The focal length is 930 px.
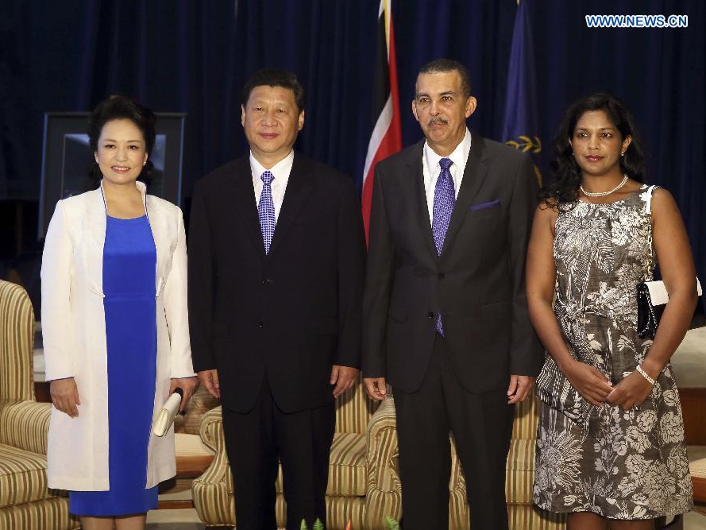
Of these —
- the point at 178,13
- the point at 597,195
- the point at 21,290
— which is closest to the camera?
the point at 597,195

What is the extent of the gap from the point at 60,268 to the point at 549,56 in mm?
5496

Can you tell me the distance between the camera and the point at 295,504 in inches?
114

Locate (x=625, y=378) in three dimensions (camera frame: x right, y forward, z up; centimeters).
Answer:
(79, 268, -33)

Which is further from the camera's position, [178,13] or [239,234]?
[178,13]

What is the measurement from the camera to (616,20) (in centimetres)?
740

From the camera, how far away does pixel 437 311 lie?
8.93 feet

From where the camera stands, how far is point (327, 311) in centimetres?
288

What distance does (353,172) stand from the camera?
24.3 ft

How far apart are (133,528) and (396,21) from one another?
206 inches

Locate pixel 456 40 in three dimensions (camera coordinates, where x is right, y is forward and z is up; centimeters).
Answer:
(81, 732, 177)

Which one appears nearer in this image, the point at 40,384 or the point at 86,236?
the point at 86,236

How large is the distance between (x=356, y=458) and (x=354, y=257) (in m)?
1.26

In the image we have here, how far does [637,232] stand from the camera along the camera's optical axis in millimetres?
2699

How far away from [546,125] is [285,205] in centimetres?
498

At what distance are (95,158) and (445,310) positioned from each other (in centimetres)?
119

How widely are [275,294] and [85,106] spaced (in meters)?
4.97

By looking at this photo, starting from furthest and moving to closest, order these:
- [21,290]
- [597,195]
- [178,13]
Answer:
1. [178,13]
2. [21,290]
3. [597,195]

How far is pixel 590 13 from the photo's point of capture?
7.39 m

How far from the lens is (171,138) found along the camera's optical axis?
5676 millimetres

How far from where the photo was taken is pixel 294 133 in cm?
294

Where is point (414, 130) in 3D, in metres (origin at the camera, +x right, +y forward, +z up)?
(0.48, 7.26, 1.05)

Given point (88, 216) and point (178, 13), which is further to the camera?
point (178, 13)
